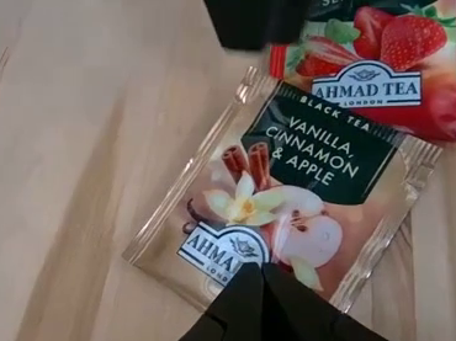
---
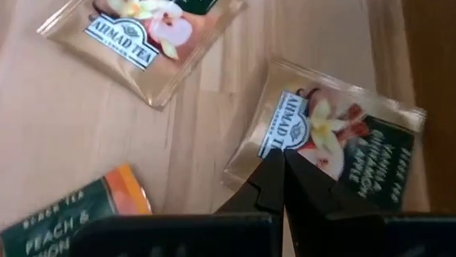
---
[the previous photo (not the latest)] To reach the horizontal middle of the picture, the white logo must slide left.
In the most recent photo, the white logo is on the left.
